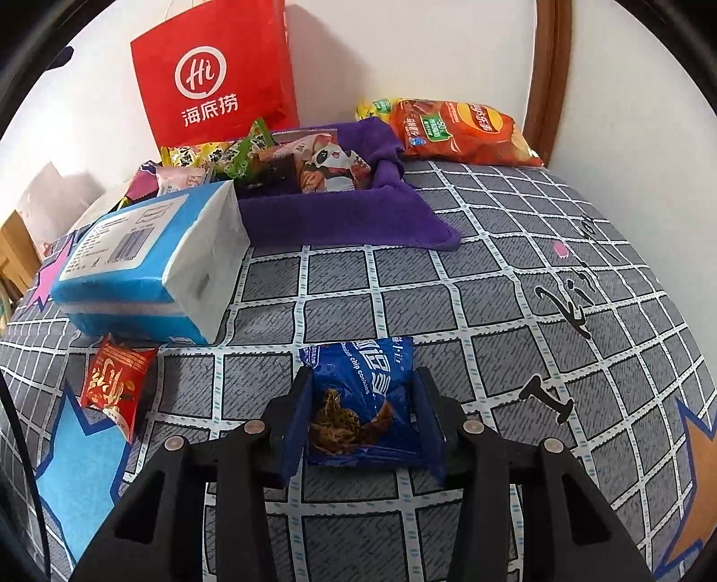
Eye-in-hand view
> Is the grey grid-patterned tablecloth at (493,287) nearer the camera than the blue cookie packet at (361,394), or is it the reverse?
The blue cookie packet
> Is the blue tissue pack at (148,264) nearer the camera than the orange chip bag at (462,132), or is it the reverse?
The blue tissue pack
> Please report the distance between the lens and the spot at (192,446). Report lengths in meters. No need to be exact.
0.07 meters
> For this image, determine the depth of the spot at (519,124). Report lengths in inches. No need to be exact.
17 inches
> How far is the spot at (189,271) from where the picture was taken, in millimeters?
114 millimeters
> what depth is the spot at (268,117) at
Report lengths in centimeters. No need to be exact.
30 centimeters
